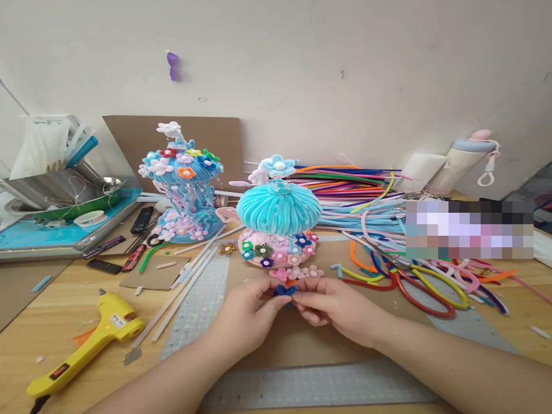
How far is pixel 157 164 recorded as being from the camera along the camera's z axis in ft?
0.936

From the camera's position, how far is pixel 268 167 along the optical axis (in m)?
0.192

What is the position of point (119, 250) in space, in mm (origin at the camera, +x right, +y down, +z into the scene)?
(-338, 123, 385)

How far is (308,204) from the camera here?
0.219 m

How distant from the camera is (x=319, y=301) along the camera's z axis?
224mm

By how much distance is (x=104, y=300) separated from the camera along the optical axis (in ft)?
0.929

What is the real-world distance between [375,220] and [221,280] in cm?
36.8

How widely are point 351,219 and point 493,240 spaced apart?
0.258 meters

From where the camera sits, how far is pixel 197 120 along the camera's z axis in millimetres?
542

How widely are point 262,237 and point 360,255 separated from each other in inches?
7.87

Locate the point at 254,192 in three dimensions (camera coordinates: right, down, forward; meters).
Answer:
(-0.028, -0.025, 0.234)

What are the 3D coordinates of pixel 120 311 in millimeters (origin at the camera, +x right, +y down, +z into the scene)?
(-234, 208, 270)

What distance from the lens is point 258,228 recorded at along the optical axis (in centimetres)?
20.9

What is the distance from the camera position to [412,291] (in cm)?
30.7

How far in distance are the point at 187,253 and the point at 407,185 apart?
2.052 feet

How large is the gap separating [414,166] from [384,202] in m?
0.209

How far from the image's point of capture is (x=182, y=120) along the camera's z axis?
0.557 metres
